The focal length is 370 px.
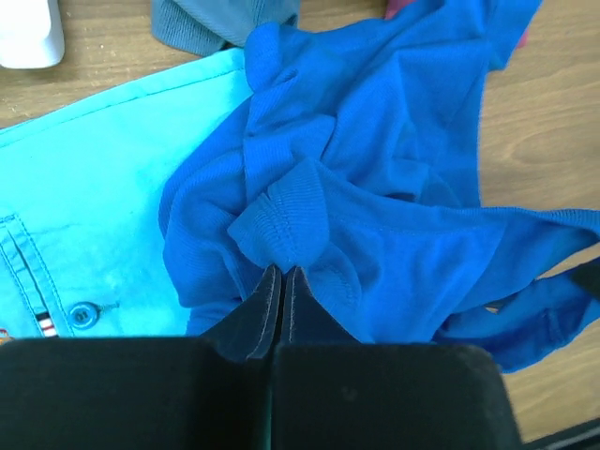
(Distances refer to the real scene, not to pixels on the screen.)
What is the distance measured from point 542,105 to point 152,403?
36.4cm

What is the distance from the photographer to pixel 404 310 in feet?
0.76

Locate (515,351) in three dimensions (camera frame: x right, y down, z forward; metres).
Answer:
(0.139, 0.079, 0.237)

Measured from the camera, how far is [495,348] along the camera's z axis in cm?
24.3

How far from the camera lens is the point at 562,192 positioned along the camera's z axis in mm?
314

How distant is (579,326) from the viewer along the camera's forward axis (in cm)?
21.9

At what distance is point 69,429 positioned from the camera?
2.9 centimetres

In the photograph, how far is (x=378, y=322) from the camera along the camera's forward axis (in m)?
0.23

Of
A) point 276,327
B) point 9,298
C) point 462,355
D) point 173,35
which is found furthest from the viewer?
point 173,35

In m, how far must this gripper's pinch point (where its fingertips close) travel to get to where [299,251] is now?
0.01

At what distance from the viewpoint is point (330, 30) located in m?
0.25

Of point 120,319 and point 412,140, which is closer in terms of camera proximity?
point 120,319

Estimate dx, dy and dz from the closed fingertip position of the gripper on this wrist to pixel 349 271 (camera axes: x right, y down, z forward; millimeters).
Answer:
(30, 2, 34)

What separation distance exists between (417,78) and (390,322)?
0.16 metres

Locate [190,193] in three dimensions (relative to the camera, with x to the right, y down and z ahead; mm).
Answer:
(-57, -18, 188)

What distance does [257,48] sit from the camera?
200mm

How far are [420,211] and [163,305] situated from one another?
166 millimetres

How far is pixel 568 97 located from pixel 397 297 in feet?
0.78

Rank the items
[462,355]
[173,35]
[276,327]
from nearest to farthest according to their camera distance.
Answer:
[462,355], [276,327], [173,35]

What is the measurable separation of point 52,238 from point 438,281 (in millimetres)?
228

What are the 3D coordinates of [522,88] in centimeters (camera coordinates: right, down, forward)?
(18.0, -11.5, 29.6)

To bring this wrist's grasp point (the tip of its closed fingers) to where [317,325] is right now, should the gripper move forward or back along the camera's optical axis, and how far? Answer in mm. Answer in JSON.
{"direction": "back", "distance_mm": 62}

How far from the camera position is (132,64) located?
9.07 inches

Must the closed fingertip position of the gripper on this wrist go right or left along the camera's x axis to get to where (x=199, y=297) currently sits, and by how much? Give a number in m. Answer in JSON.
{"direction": "left", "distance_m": 0.048}

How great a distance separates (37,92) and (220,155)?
0.12 meters

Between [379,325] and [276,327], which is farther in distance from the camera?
[379,325]
